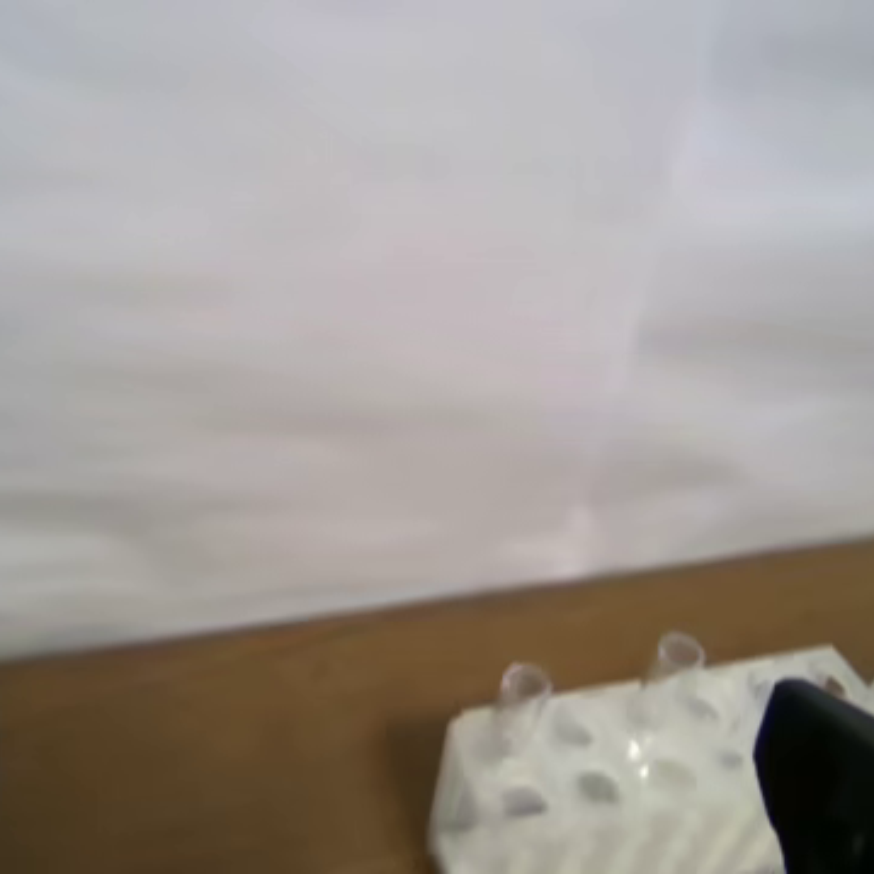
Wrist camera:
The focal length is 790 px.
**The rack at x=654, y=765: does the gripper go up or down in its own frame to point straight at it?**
down

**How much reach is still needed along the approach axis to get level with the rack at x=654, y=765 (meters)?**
roughly 0.136 meters

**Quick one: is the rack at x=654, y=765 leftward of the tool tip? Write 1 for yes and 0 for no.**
0

